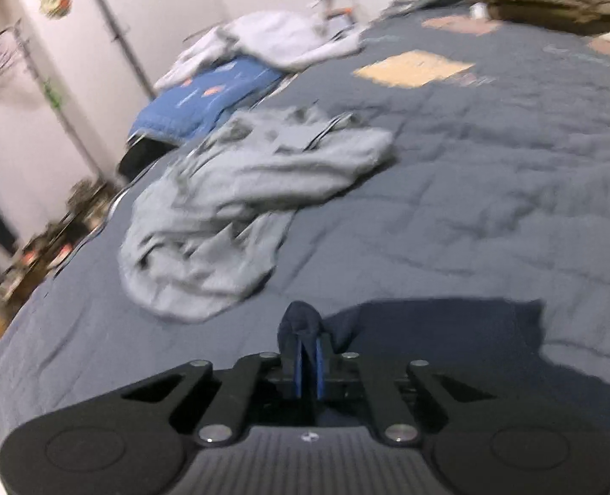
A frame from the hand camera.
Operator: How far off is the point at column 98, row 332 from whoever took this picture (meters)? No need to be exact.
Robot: 0.28 m
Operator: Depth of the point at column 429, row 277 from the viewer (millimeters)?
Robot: 203 mm
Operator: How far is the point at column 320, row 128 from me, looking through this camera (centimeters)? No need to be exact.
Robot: 33 cm
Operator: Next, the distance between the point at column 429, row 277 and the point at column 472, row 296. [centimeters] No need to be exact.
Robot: 3 cm
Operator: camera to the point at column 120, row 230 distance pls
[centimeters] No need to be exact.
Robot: 39 cm
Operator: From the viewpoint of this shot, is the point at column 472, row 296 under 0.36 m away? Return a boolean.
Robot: True
